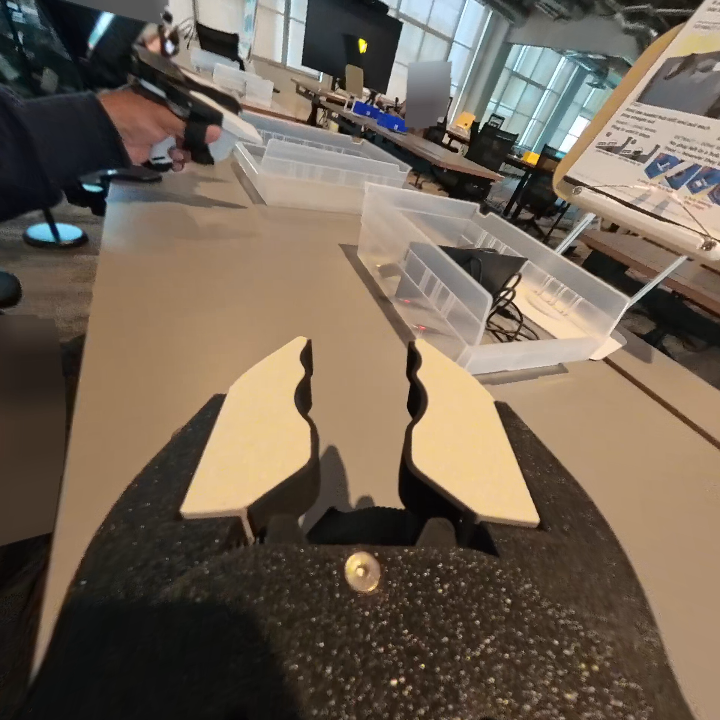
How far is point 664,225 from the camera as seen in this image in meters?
0.398

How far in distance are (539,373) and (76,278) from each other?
1.848m

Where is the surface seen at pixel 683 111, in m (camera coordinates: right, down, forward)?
(0.432, -0.332, 0.403)

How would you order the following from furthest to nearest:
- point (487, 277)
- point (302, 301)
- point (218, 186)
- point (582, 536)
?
point (218, 186) → point (487, 277) → point (302, 301) → point (582, 536)

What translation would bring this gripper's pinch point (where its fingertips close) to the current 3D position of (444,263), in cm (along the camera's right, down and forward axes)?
(7.9, -8.2, 13.9)

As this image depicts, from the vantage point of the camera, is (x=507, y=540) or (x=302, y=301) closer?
(x=507, y=540)

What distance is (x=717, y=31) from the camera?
1.257ft

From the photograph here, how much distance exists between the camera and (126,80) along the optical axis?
35.6 centimetres

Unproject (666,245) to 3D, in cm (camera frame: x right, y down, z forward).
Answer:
(41.9, -15.7, 41.4)

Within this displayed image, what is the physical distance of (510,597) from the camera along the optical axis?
4.8 centimetres

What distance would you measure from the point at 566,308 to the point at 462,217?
0.228 metres

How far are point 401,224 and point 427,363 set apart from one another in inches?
11.21

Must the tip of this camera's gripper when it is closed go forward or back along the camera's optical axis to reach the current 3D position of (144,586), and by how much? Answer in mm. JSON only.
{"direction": "back", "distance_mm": 94}

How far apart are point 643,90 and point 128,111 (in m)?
0.693

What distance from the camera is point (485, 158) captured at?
11.081 ft

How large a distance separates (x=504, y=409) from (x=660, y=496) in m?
0.305

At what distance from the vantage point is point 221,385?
23.8cm

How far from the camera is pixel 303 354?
0.114m

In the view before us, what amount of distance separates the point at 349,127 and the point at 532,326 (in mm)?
3723

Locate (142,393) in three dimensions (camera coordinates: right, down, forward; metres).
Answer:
(-0.155, 0.024, 0.216)

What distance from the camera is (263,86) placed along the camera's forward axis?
5.281ft

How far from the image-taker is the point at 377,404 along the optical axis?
264 mm

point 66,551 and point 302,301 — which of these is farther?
point 302,301

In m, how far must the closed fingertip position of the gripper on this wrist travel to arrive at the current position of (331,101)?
4.828

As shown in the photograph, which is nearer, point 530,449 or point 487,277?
point 530,449

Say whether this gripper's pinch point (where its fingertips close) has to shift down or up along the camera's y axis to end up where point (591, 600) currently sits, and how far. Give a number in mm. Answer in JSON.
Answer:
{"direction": "down", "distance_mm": 49}

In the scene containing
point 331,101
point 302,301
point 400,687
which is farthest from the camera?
point 331,101
